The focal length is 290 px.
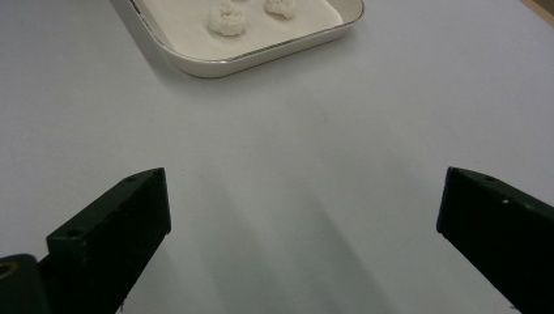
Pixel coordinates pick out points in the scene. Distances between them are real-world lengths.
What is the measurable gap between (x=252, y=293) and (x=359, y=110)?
0.398 feet

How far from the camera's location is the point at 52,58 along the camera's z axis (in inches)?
5.77

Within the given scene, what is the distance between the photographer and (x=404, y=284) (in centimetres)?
12.8

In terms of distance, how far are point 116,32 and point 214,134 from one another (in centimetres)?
8.9

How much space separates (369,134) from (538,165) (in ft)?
0.41

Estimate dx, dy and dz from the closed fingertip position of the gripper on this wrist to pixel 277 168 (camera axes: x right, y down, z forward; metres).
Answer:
(-0.008, -0.001, 0.031)

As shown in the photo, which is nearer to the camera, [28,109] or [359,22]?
[28,109]

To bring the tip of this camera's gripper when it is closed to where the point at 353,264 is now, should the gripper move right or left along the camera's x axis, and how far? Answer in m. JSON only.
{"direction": "right", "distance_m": 0.026}

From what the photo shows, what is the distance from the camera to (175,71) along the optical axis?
160 millimetres

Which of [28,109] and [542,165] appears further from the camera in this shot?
[542,165]

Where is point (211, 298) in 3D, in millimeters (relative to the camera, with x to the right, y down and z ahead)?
(-25, 55, 109)

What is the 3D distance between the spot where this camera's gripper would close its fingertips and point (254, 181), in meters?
0.03

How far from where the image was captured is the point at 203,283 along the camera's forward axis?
0.364 ft

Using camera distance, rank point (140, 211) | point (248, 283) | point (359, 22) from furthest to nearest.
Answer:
point (359, 22) → point (248, 283) → point (140, 211)

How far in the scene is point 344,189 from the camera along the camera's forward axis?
146 millimetres

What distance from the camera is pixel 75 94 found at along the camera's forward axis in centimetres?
13.9

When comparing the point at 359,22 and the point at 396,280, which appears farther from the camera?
the point at 359,22

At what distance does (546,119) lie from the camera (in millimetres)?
215

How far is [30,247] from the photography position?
104 mm

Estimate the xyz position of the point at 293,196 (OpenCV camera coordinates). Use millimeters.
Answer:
(8, 19, 138)

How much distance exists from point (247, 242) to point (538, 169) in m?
0.20

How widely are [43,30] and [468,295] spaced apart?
256 mm

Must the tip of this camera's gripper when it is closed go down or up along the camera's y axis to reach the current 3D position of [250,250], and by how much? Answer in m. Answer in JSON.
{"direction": "down", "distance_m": 0.033}

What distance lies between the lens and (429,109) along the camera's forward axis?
0.627 feet

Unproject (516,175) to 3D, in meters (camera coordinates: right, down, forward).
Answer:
(0.153, 0.012, 0.179)

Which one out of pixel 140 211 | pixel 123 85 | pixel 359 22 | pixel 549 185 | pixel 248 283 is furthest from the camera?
pixel 359 22

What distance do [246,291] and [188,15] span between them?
166 mm
